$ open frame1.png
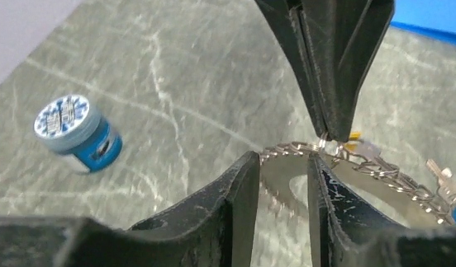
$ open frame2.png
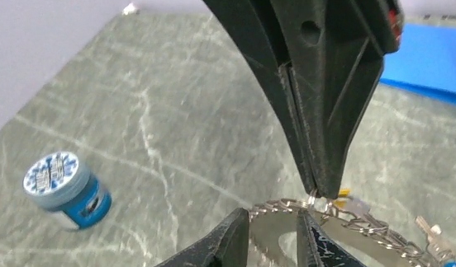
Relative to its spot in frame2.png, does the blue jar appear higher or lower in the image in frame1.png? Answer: higher
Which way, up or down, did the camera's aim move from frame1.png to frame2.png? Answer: up
